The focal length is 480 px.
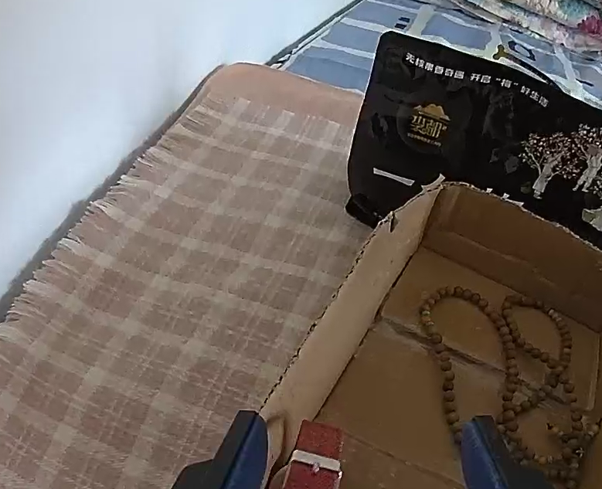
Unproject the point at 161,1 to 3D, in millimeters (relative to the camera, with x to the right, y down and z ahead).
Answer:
(-132, -224, 384)

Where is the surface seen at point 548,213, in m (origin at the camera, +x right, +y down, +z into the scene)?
(0.175, -0.026, 0.308)

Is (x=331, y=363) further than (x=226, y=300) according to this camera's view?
No

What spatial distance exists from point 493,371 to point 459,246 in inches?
4.00

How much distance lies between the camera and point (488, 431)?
9.2 cm

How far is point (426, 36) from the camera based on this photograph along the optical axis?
0.783 meters

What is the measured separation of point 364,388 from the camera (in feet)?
0.862

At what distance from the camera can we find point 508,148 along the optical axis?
29.7cm

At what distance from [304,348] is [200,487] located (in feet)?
0.445

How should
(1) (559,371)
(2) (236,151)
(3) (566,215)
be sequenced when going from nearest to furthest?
(1) (559,371), (3) (566,215), (2) (236,151)

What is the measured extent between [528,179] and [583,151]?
45 mm

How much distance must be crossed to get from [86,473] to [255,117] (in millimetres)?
357

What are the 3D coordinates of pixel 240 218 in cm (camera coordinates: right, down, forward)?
(-4.6, -2.0, 35.9)

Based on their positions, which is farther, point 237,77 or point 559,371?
point 237,77

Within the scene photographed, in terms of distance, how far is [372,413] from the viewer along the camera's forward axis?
251 mm

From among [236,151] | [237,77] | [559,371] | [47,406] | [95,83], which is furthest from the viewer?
[237,77]

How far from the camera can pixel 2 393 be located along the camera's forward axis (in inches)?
9.42

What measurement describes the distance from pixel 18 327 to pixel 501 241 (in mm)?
340

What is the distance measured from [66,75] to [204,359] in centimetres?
23.7

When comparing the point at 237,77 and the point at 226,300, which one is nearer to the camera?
the point at 226,300

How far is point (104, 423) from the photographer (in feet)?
0.769

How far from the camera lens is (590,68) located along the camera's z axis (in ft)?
2.749

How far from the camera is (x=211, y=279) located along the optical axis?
1.030 feet
